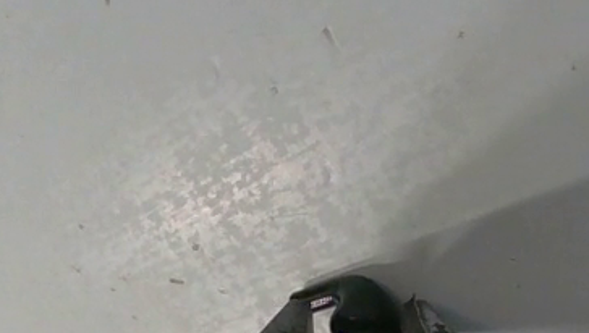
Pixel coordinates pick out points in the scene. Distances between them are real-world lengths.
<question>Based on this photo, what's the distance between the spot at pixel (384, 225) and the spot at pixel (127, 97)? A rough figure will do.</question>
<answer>79 mm.</answer>
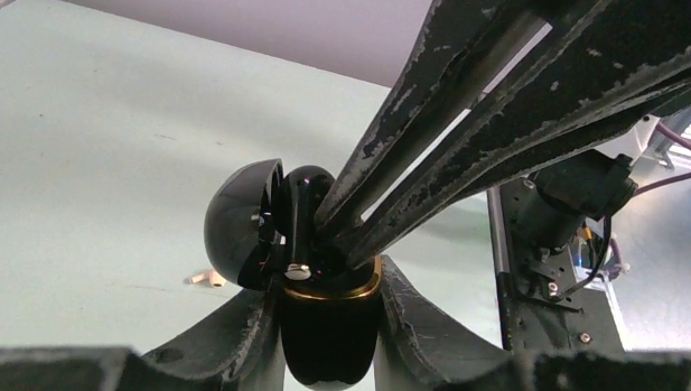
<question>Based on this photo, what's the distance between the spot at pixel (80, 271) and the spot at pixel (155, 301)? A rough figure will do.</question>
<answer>70 mm.</answer>
